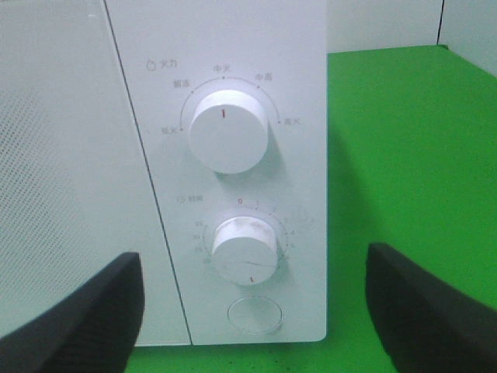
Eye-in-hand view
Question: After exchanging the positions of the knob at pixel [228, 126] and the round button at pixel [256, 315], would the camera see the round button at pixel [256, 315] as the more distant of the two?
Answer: No

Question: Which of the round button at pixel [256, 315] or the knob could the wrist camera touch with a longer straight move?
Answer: The round button

